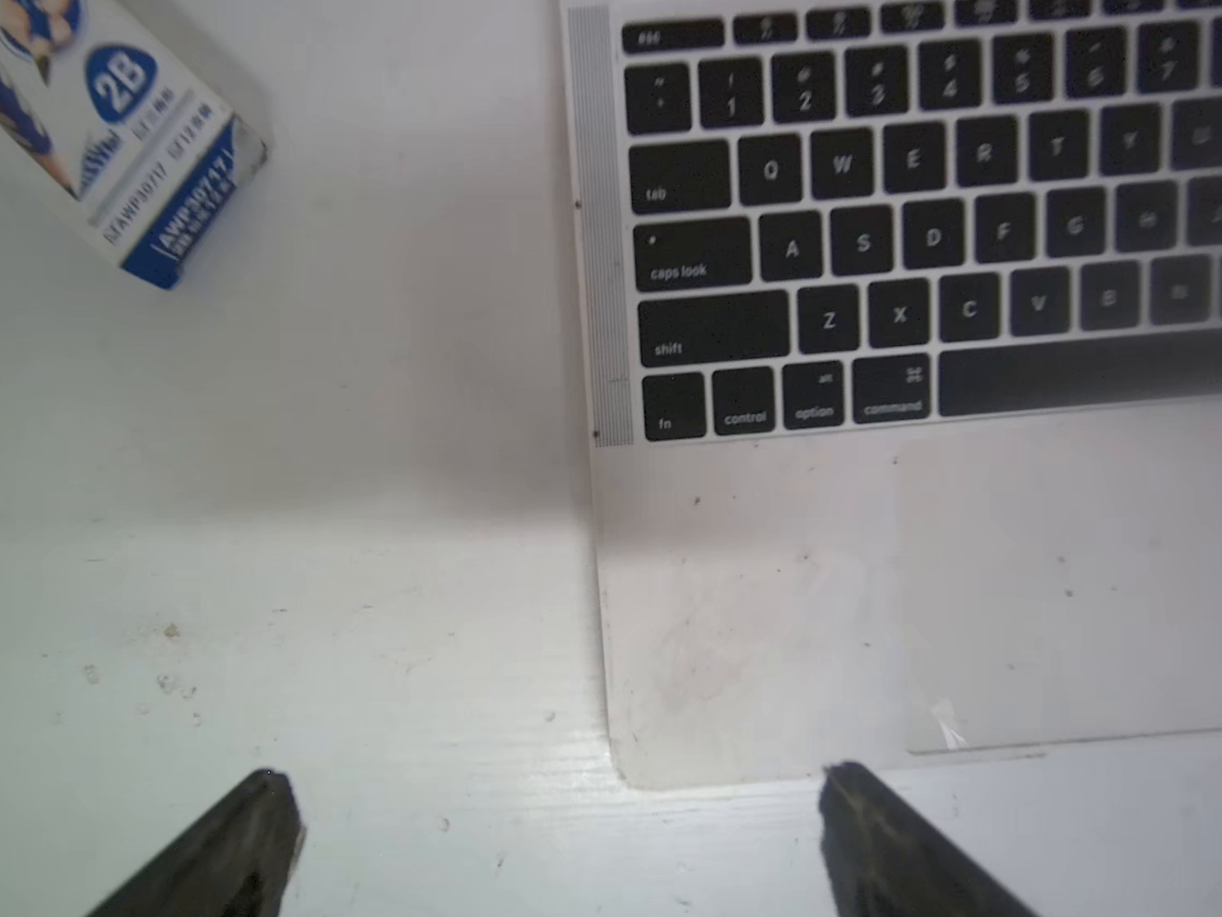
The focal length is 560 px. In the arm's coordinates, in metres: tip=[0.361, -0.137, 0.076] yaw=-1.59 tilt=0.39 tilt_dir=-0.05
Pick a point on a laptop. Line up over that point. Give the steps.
Laptop: at (967, 235)
Going straight down, the gripper lands at: (557, 640)
Error right in the image ≈ 0.111 m
Error up in the image ≈ 0.106 m
Image right, in the arm's axes = (cos(yaw), sin(yaw)) = (cos(-1.59), sin(-1.59)) = (-0.019, -1.000)
Image up, in the arm's axes = (-sin(yaw), cos(yaw)) = (1.000, -0.019)
Move = error right × image right + error up × image up = 0.111 × (-0.019, -1.000) + 0.106 × (1.000, -0.019) = (0.104, -0.113) m
Target = tip + move = (0.361, -0.137) + (0.104, -0.113) = (0.465, -0.250) m
Distance to move = √(0.104² + (-0.113)²) = 0.154 m
Lined up already (within 0.02 m)? 0.154 ≥ 0.02, so no
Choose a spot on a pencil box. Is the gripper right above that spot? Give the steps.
Pencil box: at (51, 75)
Going straight down, the gripper lands at: (557, 640)
Error right in the image ≈ -0.124 m
Error up in the image ≈ 0.140 m
Image right, in the arm's axes = (cos(yaw), sin(yaw)) = (cos(-1.59), sin(-1.59)) = (-0.019, -1.000)
Image up, in the arm's axes = (-sin(yaw), cos(yaw)) = (1.000, -0.019)
Move = error right × image right + error up × image up = -0.124 × (-0.019, -1.000) + 0.140 × (1.000, -0.019) = (0.142, 0.121) m
Target = tip + move = (0.361, -0.137) + (0.142, 0.121) = (0.503, -0.016) m
Distance to move = √(0.142² + 0.121²) = 0.187 m
Lined up (within 0.02 m)? 0.187 ≥ 0.02, so no
